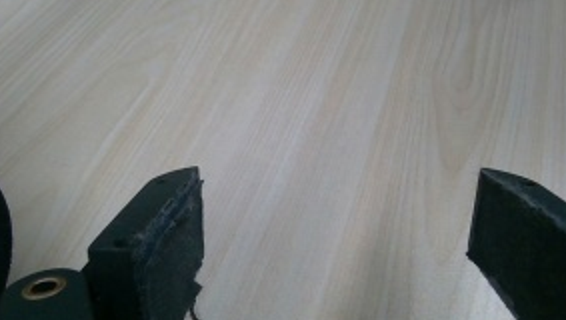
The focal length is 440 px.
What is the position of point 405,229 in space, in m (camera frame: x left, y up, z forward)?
(-0.049, -0.027, 0.170)

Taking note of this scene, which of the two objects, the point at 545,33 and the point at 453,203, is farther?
the point at 545,33

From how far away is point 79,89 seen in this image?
0.240m

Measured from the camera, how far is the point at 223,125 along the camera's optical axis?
0.214 metres

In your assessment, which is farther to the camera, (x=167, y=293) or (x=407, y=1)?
(x=407, y=1)

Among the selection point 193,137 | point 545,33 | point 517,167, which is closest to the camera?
point 517,167

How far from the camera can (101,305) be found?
0.070m

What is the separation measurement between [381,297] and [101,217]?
4.76 inches

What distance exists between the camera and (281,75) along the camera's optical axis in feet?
0.760

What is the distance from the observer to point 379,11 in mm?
259

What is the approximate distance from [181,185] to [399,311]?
0.325 ft

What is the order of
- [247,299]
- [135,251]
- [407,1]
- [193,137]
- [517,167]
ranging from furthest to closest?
[407,1] → [193,137] → [517,167] → [247,299] → [135,251]

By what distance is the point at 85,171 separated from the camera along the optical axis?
20.4 cm

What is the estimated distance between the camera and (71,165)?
0.207 m

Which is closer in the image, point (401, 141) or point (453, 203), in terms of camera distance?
point (453, 203)

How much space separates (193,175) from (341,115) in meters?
0.126

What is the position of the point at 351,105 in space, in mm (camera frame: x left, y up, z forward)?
(-34, 27, 214)

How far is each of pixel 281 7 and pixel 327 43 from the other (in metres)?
0.046

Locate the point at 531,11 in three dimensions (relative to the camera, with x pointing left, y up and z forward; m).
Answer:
(-0.143, 0.086, 0.246)

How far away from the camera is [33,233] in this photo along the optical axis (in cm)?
18.6

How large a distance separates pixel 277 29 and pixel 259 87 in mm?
49

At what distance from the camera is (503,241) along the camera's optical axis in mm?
91

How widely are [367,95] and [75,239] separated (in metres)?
0.148
